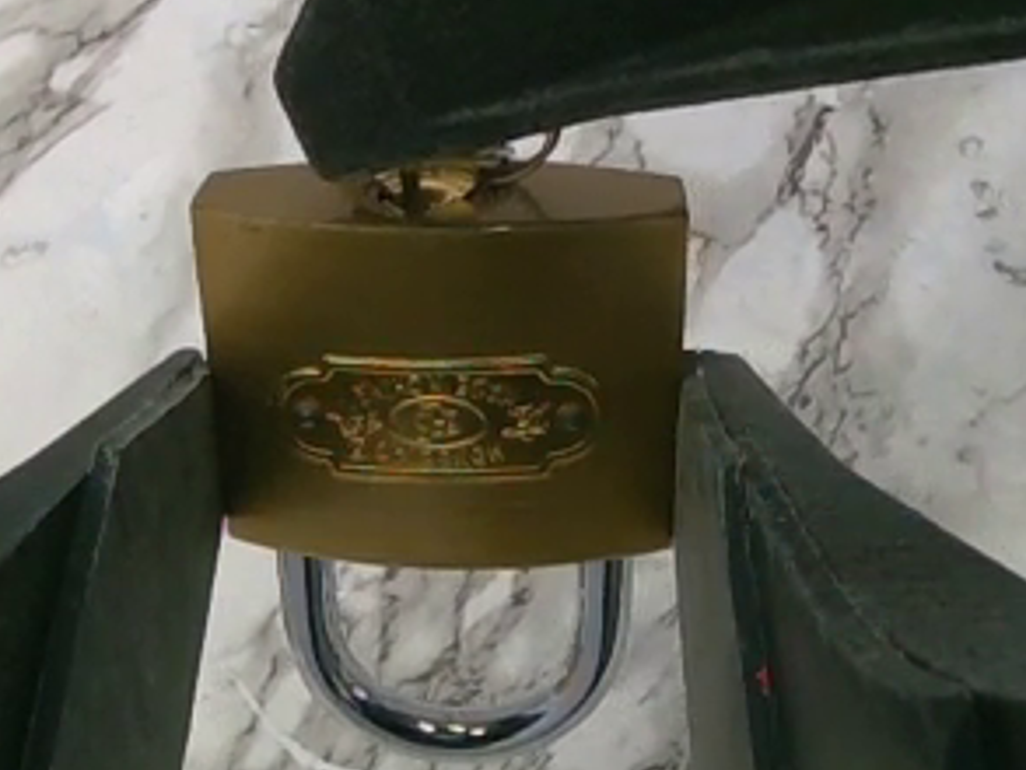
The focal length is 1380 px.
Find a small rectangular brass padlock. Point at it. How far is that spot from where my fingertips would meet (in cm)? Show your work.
Where the fingertips would meet: pixel (446, 385), depth ≈ 14.9 cm
Small rectangular brass padlock: pixel (442, 344), depth ≈ 13.1 cm
Forward = object depth − fingertip depth = 13.1 − 14.9 = -1.8 cm
Right of the fingertips ≈ 0.0 cm
Down from the fingertips ≈ -0.6 cm
Distance = √(forward² + right² + down²) = √((-1.8)² + 0.0² + (-0.6)²) = 1.9 cm
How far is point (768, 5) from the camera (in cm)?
11.1
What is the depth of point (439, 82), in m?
0.119
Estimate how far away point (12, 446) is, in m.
0.322
